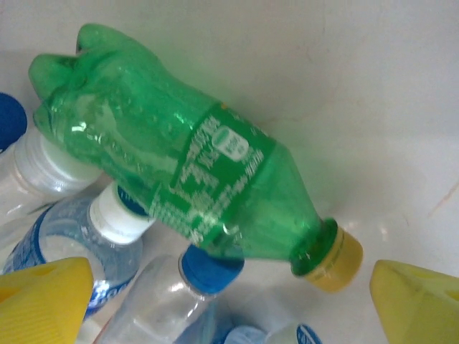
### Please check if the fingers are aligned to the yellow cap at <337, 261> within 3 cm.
no

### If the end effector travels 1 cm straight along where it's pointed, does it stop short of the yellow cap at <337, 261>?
yes

